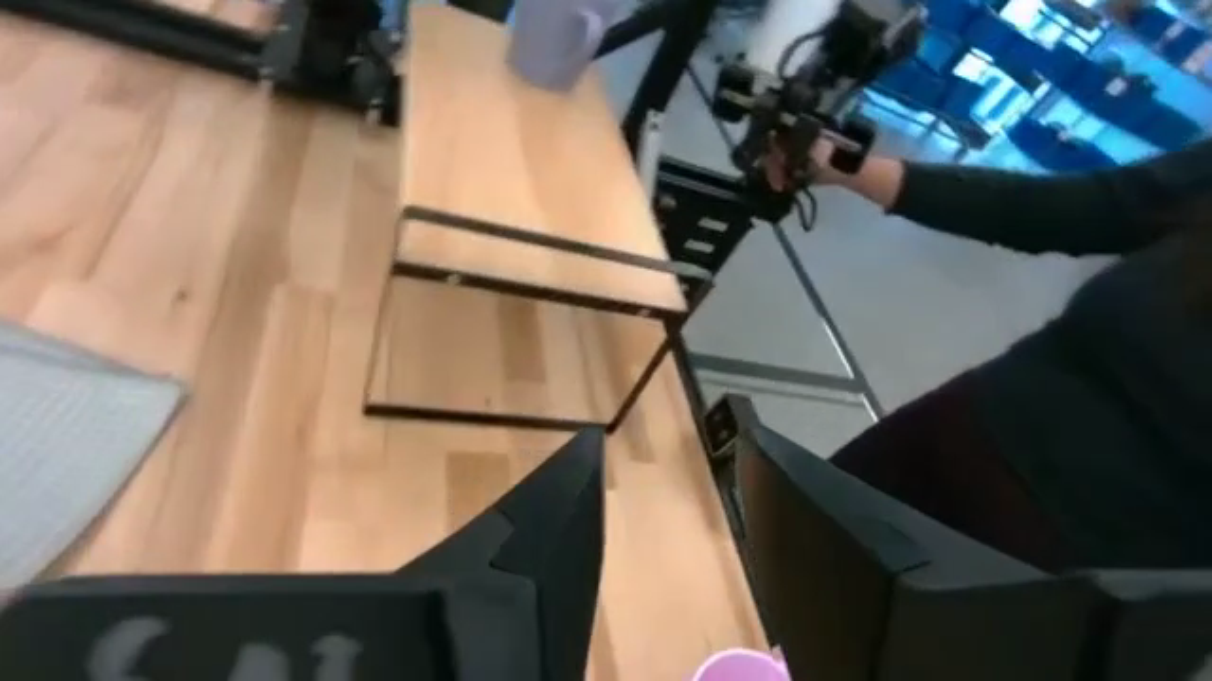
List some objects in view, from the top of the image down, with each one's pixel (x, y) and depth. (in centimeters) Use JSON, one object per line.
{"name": "blue chair", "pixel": [989, 33], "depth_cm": 407.3}
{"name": "purple mug", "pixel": [553, 42], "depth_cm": 55.2}
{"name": "blue chair", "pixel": [1019, 55], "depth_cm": 407.6}
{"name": "blue chair", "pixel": [1061, 65], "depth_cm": 402.9}
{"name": "blue chair", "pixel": [1089, 82], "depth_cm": 402.0}
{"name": "blue chair", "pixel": [961, 95], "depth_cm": 428.3}
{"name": "blue chair", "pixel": [1140, 123], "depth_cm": 402.6}
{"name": "gray cloth", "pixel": [76, 424], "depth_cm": 35.2}

